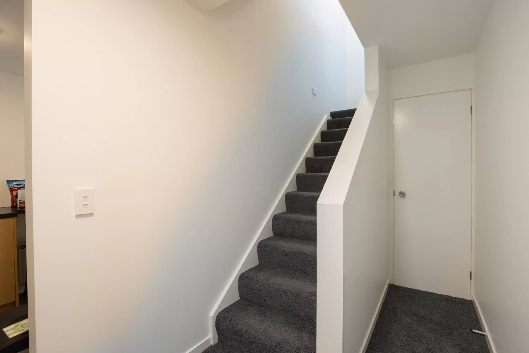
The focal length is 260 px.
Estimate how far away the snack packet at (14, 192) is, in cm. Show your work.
Endpoints: (15, 179), (15, 207)
Actual span ≈ 26.4 cm
Span in the image = 207 - 179 = 28 px
Distance = focal length · actual span / span in the image = 260 · 26.4 / 28 = 245.1 cm
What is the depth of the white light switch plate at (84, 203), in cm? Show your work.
Endpoints: (84, 188), (84, 215)
Actual span ≈ 11.4 cm
Span in the image = 215 - 188 = 27 px
Distance = focal length · actual span / span in the image = 260 · 11.4 / 27 = 109.8 cm
